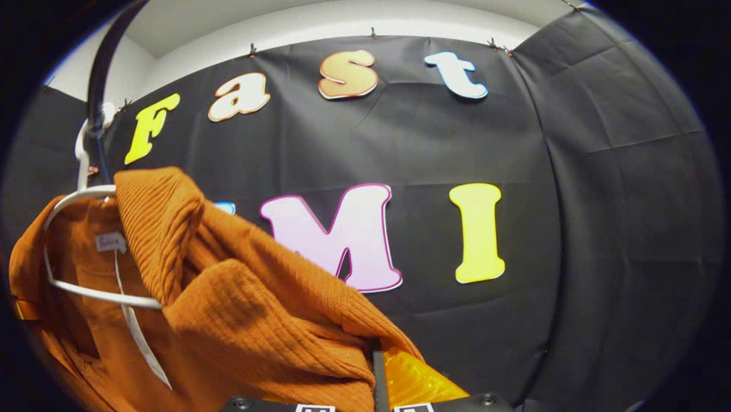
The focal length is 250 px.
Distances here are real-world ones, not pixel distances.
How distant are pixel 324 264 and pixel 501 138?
0.68 meters

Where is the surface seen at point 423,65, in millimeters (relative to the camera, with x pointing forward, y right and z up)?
(735, 209, 587)

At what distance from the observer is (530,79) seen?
0.71m

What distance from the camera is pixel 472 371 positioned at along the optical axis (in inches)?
20.61

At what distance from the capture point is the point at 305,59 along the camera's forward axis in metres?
0.75

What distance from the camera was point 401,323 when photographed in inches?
21.56

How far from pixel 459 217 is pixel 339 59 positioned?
29.01 inches

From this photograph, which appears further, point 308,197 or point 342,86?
point 342,86

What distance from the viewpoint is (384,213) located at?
23.99 inches

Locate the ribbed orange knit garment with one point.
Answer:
(251, 314)

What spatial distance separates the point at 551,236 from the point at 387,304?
56.6 cm

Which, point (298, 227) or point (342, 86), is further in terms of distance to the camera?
point (342, 86)

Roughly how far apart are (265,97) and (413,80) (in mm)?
496

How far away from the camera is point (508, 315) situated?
552 millimetres

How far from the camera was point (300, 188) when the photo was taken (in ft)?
2.09

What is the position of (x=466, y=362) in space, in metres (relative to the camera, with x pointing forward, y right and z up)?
(0.528, 0.301, -0.507)

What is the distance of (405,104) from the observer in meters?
0.69
